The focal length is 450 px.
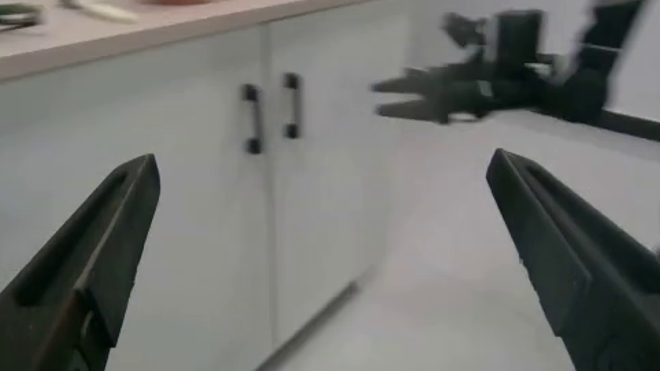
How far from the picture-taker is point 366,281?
1230 millimetres

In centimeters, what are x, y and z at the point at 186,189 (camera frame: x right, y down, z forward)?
(-18.3, 0.5, 55.7)

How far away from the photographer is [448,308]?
1.184 metres

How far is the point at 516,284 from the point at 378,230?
1.622 feet

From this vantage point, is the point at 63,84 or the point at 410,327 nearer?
the point at 63,84

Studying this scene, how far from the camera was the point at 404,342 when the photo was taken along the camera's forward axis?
42.39 inches

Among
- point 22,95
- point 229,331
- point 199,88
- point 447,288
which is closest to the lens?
point 22,95

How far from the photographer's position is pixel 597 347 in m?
0.087

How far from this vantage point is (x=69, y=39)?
0.386 meters

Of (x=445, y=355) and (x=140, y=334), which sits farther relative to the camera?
(x=445, y=355)

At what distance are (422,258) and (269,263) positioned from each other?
0.696 meters

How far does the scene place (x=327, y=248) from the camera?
2.978 ft

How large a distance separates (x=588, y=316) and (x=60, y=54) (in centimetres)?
42.5

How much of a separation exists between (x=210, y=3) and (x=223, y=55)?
0.085 meters

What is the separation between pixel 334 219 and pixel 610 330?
0.805m

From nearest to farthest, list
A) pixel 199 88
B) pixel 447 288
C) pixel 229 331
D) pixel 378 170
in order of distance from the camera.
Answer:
pixel 199 88 < pixel 229 331 < pixel 378 170 < pixel 447 288

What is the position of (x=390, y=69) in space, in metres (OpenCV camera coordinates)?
(0.112, -0.219, 0.856)

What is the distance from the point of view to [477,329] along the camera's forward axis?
3.728ft

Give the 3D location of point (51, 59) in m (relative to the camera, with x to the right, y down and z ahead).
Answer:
(-0.242, -0.109, 0.368)

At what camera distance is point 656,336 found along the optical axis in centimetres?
7.5

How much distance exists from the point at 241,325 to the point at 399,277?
0.609 meters

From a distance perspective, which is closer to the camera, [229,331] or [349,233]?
[229,331]

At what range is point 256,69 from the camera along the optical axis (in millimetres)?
579
